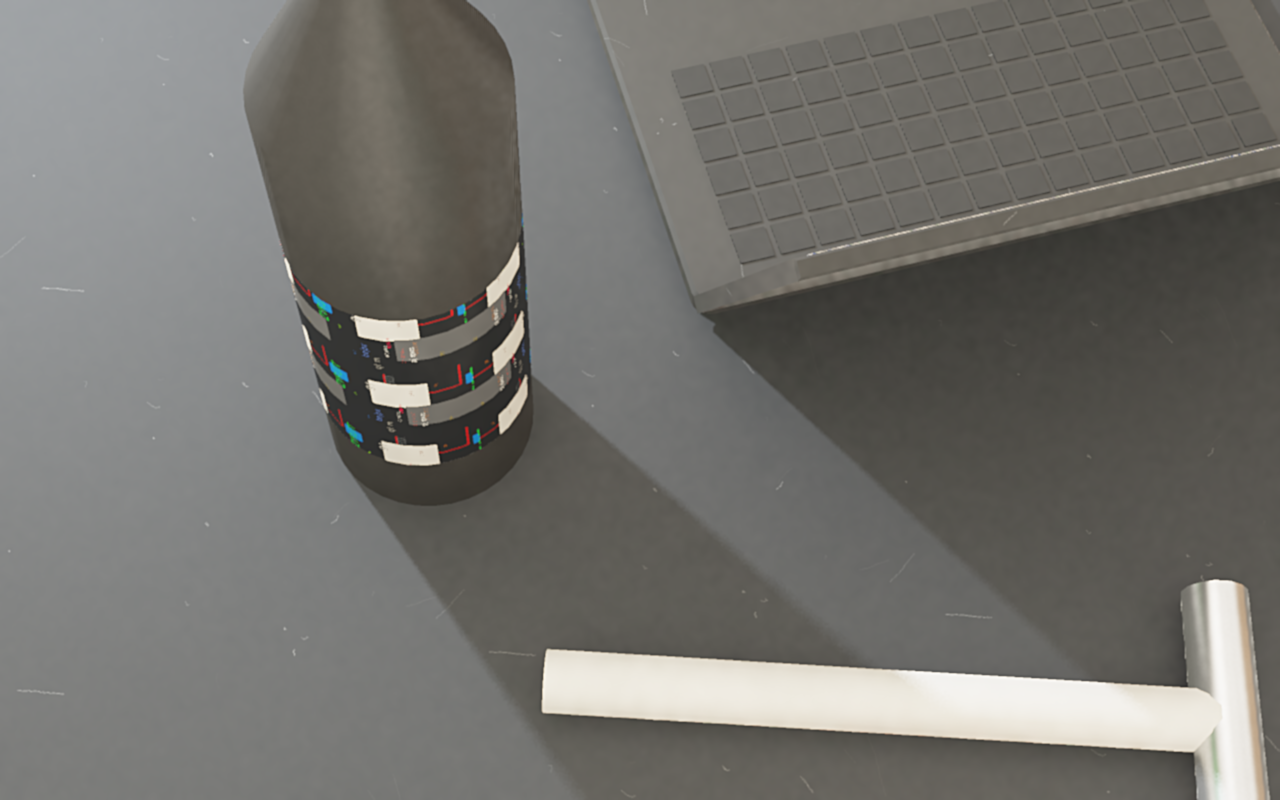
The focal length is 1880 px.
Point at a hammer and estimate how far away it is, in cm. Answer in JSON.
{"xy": [963, 701], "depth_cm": 73.6}
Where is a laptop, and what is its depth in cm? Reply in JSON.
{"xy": [927, 125], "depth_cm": 88.0}
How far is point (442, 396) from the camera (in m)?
0.714
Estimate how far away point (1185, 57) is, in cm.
90.4
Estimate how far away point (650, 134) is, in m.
0.875
